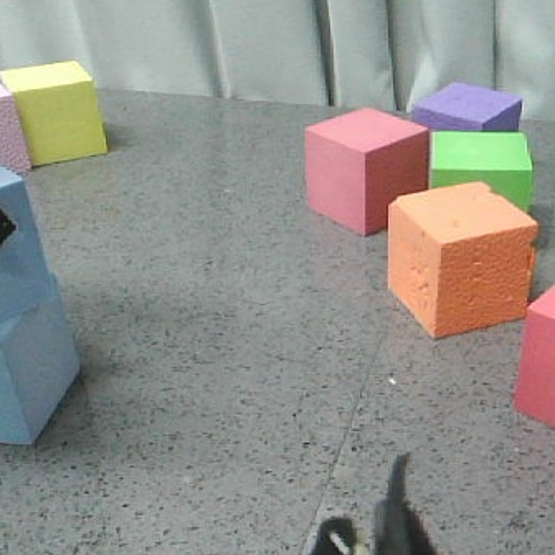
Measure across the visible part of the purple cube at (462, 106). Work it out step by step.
True size: about 7.7 cm
Opposite edges: (415, 105), (521, 108)
Apparent size = sqrt((521 - 415)^2 + (108 - 105)^2) = 106 px
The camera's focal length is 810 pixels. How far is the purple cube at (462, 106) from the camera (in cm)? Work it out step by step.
Depth = focal length * true size / apparent size = 810 * 7.7 / 106 = 58.8 cm
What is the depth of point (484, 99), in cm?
59.6
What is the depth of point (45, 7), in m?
0.78
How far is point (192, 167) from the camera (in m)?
0.65
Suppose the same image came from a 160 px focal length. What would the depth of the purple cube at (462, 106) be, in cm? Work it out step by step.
Depth = focal length * true size / apparent size = 160 * 7.7 / 106 = 11.6 cm
